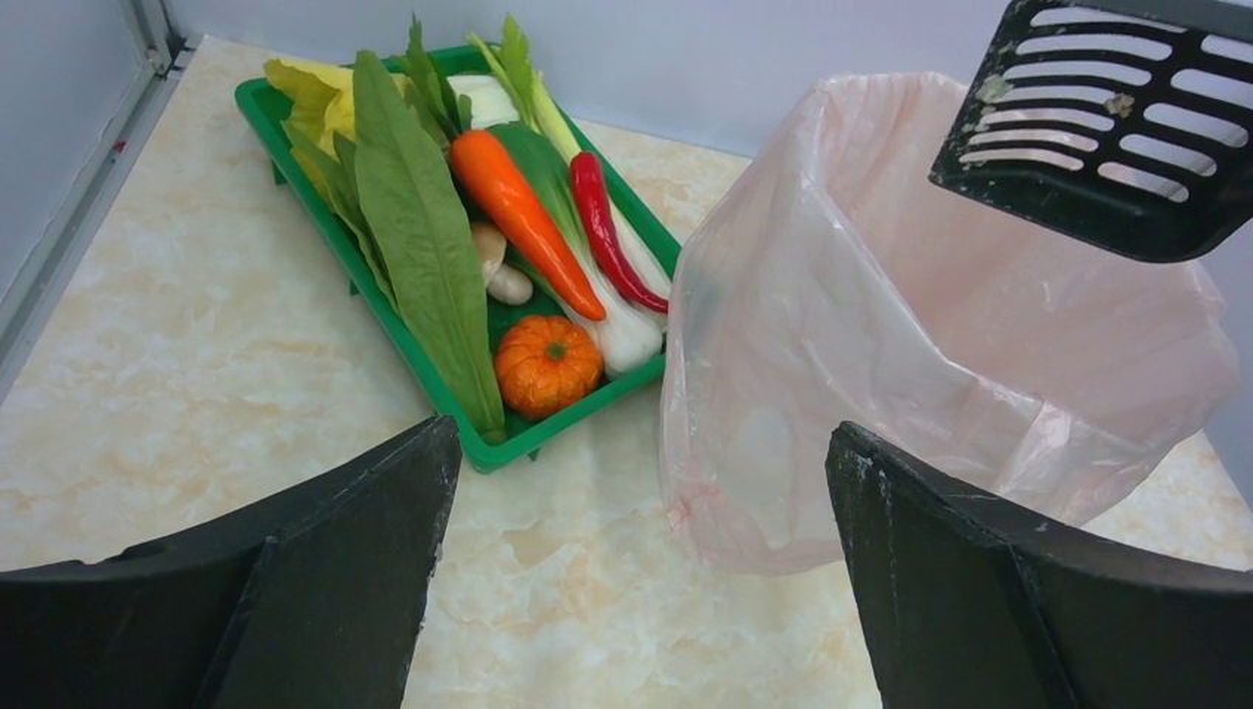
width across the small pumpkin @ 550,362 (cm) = 7.3
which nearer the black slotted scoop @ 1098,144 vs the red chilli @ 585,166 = black slotted scoop
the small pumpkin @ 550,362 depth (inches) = 17.7
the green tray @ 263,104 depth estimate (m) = 0.497
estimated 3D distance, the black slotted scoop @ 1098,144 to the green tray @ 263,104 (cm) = 55.0
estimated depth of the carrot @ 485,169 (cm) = 46.7
